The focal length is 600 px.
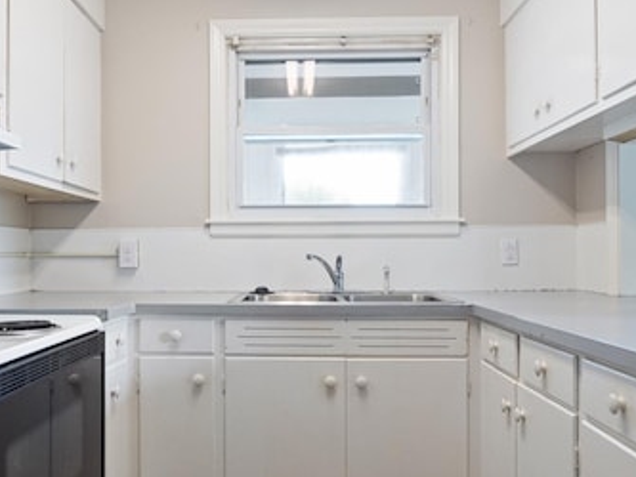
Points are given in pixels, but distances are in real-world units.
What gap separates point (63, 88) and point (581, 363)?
1.94 m

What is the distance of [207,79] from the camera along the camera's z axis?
8.69 ft

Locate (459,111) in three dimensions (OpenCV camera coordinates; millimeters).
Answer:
(612, -552, 2666)

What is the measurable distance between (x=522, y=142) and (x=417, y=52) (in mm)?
649

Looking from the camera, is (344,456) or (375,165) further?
(375,165)

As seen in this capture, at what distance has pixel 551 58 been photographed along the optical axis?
7.06 feet

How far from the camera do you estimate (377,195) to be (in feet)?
8.99

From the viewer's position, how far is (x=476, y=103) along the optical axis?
2.67 meters

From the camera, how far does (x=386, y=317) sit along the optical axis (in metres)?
2.03

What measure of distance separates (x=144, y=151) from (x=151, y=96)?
0.25m

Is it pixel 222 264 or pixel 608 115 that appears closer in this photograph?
pixel 608 115

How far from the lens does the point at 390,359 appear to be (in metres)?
2.03

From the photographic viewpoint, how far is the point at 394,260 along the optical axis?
2634 mm

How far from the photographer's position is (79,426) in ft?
4.97

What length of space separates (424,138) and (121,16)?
1.46 metres

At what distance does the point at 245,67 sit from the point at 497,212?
131 cm

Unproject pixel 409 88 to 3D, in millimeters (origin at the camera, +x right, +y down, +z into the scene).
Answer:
(414, -682, 2781)

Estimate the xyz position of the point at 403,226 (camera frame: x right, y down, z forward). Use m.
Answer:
(0.37, -0.05, 2.64)

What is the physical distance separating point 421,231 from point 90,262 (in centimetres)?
146

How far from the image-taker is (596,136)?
2255mm

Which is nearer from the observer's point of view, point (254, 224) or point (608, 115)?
point (608, 115)
